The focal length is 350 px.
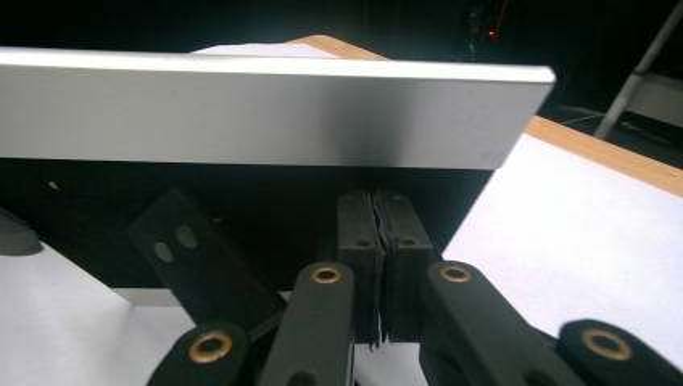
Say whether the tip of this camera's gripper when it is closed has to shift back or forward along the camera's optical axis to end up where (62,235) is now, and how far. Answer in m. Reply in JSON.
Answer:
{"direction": "forward", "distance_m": 0.023}

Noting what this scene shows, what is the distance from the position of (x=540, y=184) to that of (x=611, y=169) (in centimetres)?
7.9

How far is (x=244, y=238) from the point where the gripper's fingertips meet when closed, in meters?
0.048

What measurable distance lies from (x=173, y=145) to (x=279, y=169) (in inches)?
1.26

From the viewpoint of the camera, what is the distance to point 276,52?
1.615 feet

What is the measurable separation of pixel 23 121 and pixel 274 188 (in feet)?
0.227

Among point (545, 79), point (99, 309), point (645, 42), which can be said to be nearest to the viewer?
point (545, 79)

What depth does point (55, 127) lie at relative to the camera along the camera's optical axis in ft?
0.312

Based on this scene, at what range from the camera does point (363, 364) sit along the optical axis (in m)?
0.176

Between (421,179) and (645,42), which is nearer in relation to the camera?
(421,179)

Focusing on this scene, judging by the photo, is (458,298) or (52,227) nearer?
(458,298)

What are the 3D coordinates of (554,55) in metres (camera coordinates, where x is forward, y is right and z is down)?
(1.426, 0.878, -0.564)

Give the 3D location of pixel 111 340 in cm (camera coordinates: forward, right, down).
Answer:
(18.0, -11.9, 7.7)

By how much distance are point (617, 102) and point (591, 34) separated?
0.916 feet

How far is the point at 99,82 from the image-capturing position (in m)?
0.085

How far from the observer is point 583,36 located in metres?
1.326

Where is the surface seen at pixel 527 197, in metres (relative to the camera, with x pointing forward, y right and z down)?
(0.282, 0.151, 0.003)

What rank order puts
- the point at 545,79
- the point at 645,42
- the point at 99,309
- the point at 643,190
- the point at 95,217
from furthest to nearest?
the point at 645,42 > the point at 643,190 > the point at 99,309 > the point at 95,217 > the point at 545,79

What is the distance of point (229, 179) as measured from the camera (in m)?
0.115

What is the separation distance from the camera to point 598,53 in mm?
1398

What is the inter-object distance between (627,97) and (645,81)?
7.5cm

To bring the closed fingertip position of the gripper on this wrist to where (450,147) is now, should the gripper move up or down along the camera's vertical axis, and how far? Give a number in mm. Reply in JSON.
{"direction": "up", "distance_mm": 20}

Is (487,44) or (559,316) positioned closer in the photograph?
(559,316)

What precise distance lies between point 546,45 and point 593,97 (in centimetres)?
33.9

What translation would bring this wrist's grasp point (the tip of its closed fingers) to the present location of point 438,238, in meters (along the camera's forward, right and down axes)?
(0.025, 0.030, 0.012)

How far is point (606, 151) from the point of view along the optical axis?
0.363 metres

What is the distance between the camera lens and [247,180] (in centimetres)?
11.0
